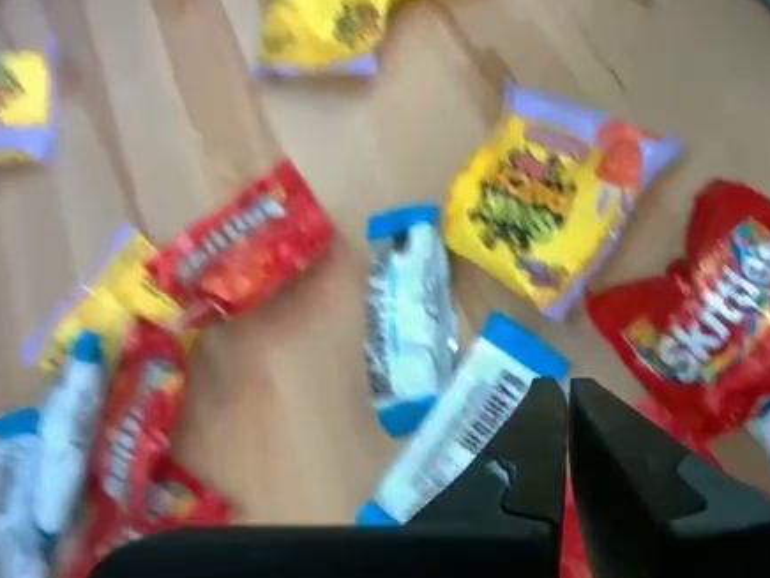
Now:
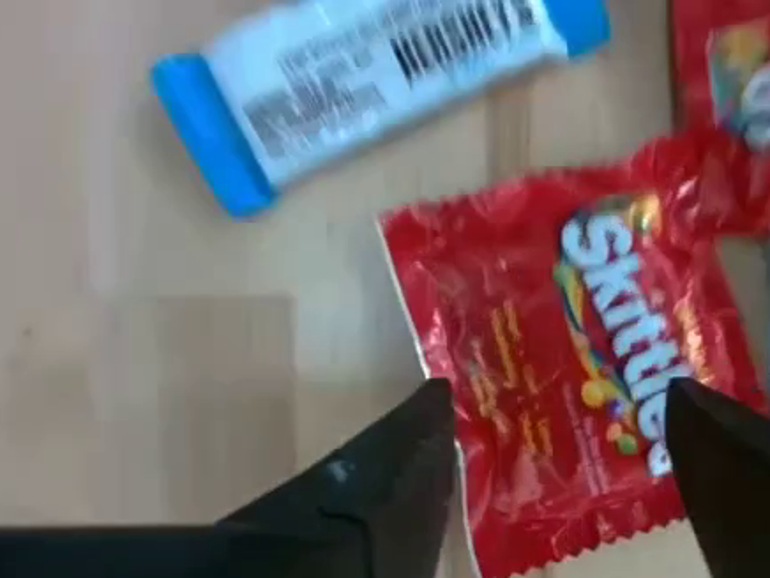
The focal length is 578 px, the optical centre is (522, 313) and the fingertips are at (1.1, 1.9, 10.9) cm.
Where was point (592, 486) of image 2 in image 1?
out of view
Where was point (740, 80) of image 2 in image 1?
[655, 351]
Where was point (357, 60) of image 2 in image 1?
[445, 463]
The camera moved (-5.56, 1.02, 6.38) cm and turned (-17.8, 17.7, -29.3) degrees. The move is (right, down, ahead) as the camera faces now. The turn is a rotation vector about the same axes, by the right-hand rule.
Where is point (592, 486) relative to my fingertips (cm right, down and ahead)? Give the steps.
Same point in image 1: out of view, so can't triangulate
Depth by eye: about 12.1 cm
Right of the camera = (x - centre x) * depth / focal length = (592 - 522) * 12.1 / 578 = 1.5 cm
Down from the camera = (y - centre y) * depth / focal length = (486 - 313) * 12.1 / 578 = 3.6 cm
From the fingertips = (right, down, depth) - fingertips = (1.5, 3.6, 12.1) - (1.1, 1.9, 10.9) = (0.4, 1.7, 1.2) cm
Between the fingers? no
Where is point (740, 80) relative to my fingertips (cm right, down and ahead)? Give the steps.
Same point in image 1: (655, 351)
Lens distortion: small
Corrected for the turn = (655, 351) rotated by (17.8, -17.7, 29.3) degrees = (491, 192)
Disparity in x = 491 - 740 = -249 px
Pixels from centre = 491 - 522 = -31 px
Depth = (focal length * move right - pixels from centre * move ahead) / disparity = (578 * (-5.56) - (-31) * 6.38) / (-249) = (-3213.68 - (-197.78)) / (-249) = -3015.9 / (-249) = 12.1 cm
Right of the camera = (x - centre x) * depth / focal length = (740 - 522) * 12.1 / 578 = 4.6 cm
Down from the camera = (y - centre y) * depth / focal length = (80 - 313) * 12.1 / 578 = -4.9 cm
From the fingertips = (right, down, depth) - fingertips = (4.6, -4.9, 12.1) - (1.1, 1.9, 10.9) = (3.5, -6.8, 1.2) cm
Between the fingers? no
